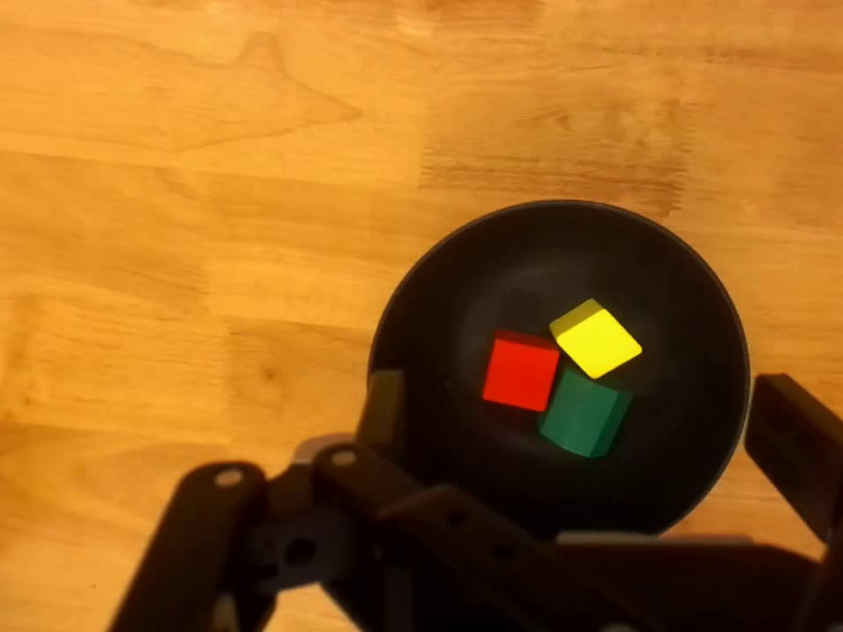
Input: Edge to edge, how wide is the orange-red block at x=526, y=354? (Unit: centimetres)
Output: roughly 3.4 centimetres
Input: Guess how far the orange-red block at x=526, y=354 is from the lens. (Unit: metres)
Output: roughly 0.330 metres
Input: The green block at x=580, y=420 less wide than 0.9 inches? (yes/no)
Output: no
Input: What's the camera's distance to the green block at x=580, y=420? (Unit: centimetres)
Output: roughly 32.8 centimetres
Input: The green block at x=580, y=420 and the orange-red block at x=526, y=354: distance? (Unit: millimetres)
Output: roughly 43 millimetres
